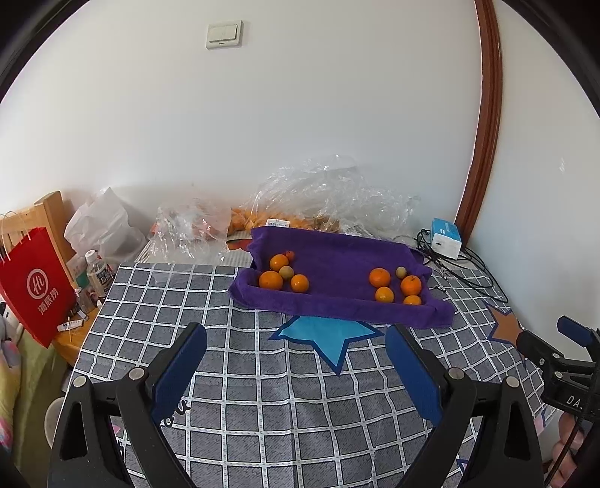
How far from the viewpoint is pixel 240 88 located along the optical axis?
1.445ft

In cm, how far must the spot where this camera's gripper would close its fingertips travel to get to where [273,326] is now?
21.7

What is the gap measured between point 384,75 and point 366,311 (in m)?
0.587

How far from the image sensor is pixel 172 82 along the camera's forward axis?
39.8 centimetres

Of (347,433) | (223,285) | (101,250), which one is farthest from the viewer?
(101,250)

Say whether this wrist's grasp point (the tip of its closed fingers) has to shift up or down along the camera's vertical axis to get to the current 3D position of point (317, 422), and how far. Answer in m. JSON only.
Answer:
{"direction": "down", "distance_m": 0.151}

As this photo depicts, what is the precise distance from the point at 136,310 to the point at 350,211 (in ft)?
1.713

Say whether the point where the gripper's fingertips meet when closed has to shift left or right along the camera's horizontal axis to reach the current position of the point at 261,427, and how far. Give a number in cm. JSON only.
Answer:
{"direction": "left", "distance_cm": 3.8}

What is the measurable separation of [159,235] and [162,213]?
0.226 ft

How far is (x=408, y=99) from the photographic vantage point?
1.522 ft

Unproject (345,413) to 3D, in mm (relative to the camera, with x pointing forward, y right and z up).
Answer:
(229, 59, -183)

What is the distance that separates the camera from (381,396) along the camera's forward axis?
24.6cm

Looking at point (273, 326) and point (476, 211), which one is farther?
point (476, 211)

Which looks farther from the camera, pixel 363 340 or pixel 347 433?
pixel 363 340

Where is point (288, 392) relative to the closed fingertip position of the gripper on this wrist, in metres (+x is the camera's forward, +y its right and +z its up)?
(0.115, -0.010, -0.123)

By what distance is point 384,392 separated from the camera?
0.251m

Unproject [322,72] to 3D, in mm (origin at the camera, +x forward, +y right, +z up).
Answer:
(428, 65, 467)

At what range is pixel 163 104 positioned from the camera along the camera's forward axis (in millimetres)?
429

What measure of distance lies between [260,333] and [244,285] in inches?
3.07

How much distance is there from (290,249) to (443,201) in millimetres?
553

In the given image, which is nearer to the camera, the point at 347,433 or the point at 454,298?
the point at 347,433

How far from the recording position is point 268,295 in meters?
0.347

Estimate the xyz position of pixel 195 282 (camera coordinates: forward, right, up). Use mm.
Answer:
(387, -182, -40)

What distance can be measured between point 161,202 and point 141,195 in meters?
0.077

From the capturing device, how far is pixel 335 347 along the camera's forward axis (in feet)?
1.028

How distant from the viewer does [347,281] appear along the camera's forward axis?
429mm

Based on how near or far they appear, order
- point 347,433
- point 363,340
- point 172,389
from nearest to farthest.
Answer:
point 172,389 < point 347,433 < point 363,340
